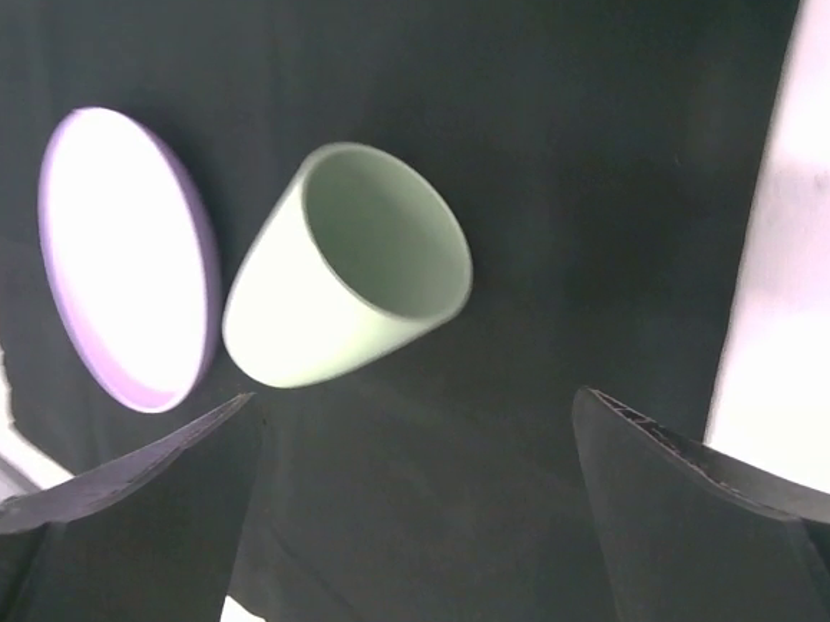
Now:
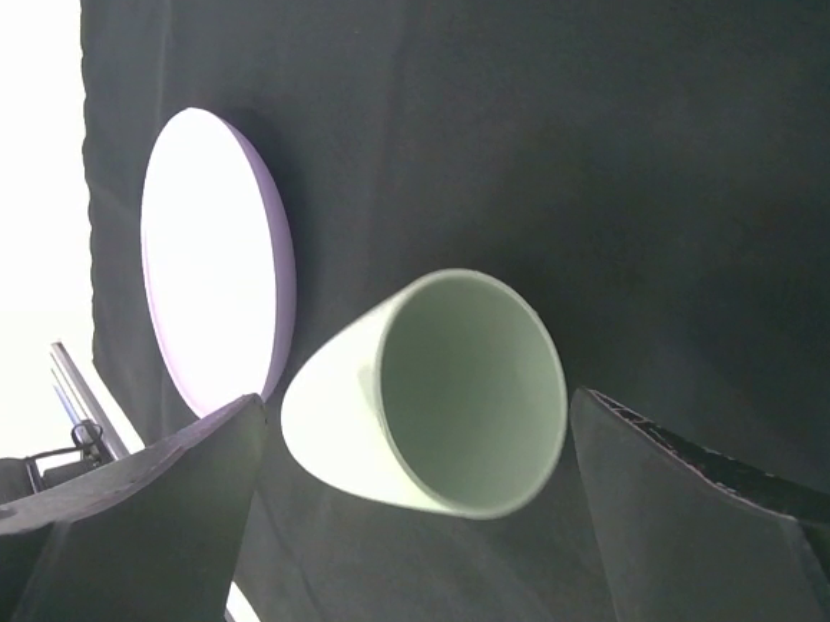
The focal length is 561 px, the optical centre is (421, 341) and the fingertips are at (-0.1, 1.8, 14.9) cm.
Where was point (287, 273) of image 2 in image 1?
[207, 235]
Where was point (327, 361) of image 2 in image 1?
[261, 248]
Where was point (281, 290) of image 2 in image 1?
[204, 249]
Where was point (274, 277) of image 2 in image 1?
[196, 242]
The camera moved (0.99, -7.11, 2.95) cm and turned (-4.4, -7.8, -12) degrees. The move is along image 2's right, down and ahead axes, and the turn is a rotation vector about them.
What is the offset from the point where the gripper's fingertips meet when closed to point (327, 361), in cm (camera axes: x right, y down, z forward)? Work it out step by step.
Same point in image 1: (261, 248)
Lens distortion: small
With the camera's turn undone = (261, 248) rotated by (4.4, 7.8, 12) degrees = (365, 183)
Parallax in y = 183 - 361 = -178 px
Pixels from centre = 183 - 341 = -158 px
Depth = (focal length * move down - pixels from centre * move ahead) / parallax = (561 * (-7.11) - (-158) * 2.95) / (-178) = (-3988.71 - (-466.1)) / (-178) = -3522.61 / (-178) = 19.8 cm
Right of the camera = (x - centre x) * depth / focal length = (327 - 421) * 19.8 / 561 = -3.3 cm
Down from the camera = (y - centre y) * depth / focal length = (361 - 341) * 19.8 / 561 = 0.7 cm
Offset = (right, down, depth) - fingertips = (-3.3, 0.7, 19.8) - (-0.1, 1.8, 14.9) = (-3.2, -1.1, 4.9) cm
Would the fingertips close on that exact spot? no
